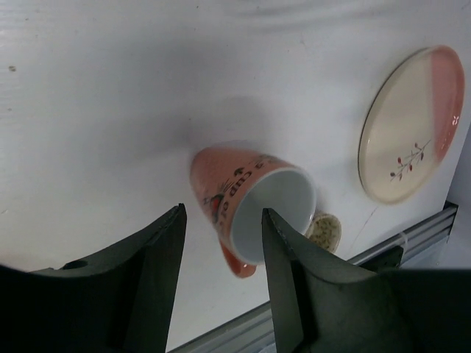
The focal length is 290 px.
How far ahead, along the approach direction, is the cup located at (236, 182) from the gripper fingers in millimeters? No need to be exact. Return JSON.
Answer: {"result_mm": 25}
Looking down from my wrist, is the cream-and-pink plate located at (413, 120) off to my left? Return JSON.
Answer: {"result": false}
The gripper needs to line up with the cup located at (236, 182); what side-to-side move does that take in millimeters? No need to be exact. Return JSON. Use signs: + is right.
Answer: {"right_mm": 7}
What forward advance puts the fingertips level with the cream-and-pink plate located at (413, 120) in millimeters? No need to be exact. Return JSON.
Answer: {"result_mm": 217}
